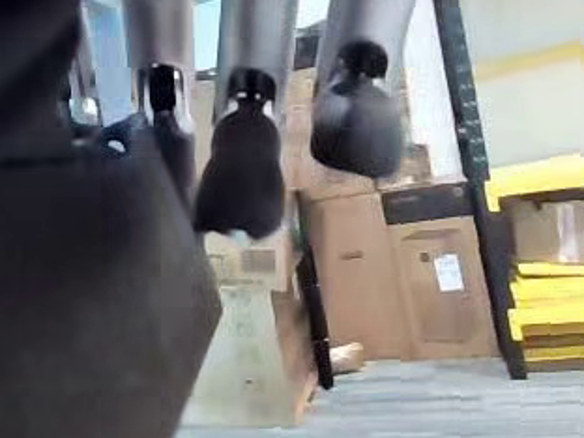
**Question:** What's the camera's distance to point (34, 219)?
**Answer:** 7.3 centimeters.

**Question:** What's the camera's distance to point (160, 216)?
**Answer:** 9.0 centimeters.

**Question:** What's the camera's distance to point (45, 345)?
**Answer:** 7.2 centimeters.

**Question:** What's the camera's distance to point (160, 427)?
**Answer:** 9.0 centimeters.

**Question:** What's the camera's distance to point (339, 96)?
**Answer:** 11.4 centimeters.

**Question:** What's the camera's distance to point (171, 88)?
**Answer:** 11.7 centimeters.

